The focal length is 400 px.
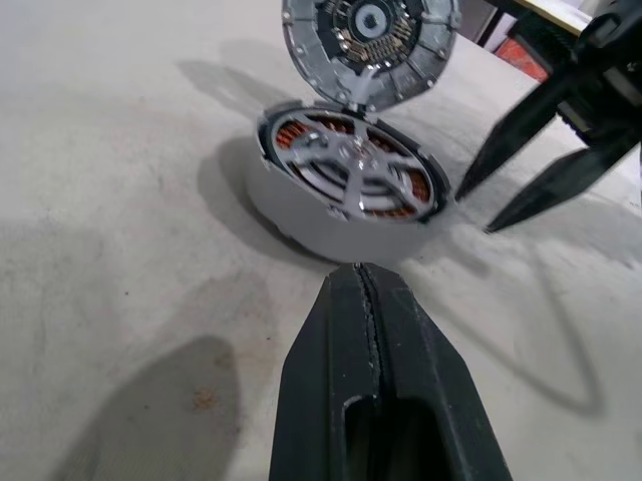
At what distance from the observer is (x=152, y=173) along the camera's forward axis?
163mm

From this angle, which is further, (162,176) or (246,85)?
(246,85)

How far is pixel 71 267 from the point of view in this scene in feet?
0.402

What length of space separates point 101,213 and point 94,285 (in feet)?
0.102

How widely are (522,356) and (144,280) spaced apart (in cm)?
15.5

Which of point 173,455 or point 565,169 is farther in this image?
point 565,169

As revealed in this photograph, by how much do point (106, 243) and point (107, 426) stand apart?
61 millimetres

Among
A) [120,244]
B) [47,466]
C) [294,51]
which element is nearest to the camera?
[47,466]

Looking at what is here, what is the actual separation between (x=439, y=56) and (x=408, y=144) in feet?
0.140

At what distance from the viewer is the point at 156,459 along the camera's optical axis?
9.4cm

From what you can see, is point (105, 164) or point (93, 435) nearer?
point (93, 435)

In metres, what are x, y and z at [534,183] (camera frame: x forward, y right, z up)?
(0.177, 0.094, 0.025)

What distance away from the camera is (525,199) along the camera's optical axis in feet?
0.566

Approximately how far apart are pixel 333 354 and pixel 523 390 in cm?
12.9

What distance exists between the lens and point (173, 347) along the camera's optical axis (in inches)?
4.55

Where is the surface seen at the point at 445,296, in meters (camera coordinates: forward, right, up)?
(0.178, 0.055, -0.025)

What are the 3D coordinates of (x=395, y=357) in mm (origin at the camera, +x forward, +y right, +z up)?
(64, 12, -19)

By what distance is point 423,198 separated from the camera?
0.175 metres

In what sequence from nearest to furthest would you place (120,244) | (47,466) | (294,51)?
1. (47,466)
2. (120,244)
3. (294,51)

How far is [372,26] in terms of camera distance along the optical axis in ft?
0.593

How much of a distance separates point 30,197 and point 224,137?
90 millimetres

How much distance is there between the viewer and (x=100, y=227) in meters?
0.136

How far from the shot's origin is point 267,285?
14.6 cm
